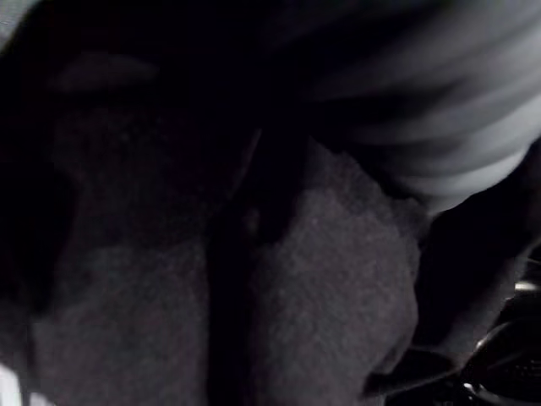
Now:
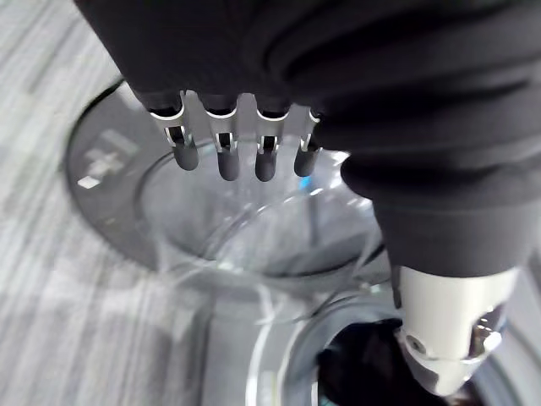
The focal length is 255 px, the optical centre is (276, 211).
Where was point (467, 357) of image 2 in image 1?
moved
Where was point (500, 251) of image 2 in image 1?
moved
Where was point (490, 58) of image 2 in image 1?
moved
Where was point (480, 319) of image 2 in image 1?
moved
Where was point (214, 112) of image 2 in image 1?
moved
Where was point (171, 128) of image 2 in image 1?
moved
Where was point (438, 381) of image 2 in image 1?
moved
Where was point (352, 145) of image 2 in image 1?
on the gripper
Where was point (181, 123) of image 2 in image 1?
moved
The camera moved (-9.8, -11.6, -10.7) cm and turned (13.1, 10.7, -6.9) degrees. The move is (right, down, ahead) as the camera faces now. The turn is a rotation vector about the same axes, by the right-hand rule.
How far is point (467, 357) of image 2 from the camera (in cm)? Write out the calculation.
In image 1: it moved, so can't triangulate
Depth ≈ 8.4 cm
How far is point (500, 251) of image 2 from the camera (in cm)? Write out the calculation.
In image 1: it moved, so can't triangulate
Depth ≈ 6.3 cm
